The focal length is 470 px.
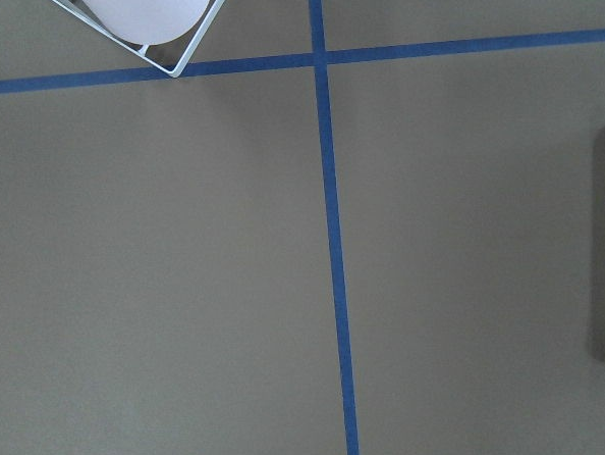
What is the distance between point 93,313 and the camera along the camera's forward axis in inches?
14.91

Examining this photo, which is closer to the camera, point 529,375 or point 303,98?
point 303,98

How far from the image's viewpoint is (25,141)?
364 mm

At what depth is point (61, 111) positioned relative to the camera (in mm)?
363

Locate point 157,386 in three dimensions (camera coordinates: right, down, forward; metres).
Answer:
(-0.118, 0.129, 0.386)

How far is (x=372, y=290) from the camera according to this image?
38.4 centimetres

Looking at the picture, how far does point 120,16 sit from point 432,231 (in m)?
0.265

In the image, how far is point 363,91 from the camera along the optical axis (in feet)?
1.208

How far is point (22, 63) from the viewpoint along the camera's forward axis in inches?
14.12

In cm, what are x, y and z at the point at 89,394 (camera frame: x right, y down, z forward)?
(-17.3, 13.5, 38.5)

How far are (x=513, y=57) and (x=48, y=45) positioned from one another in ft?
1.176

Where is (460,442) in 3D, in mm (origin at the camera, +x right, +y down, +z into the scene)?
(133, 180, 399)

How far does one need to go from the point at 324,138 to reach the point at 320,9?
97 millimetres

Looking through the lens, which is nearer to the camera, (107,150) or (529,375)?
(107,150)

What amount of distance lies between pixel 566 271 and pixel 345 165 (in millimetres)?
201

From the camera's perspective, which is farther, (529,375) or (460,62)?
(529,375)

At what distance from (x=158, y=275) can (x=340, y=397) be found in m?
0.178

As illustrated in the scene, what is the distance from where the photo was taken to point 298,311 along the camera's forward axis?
1.259 feet

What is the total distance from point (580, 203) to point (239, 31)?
302 mm

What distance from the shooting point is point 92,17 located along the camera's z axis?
1.160ft

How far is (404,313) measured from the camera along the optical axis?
15.22 inches
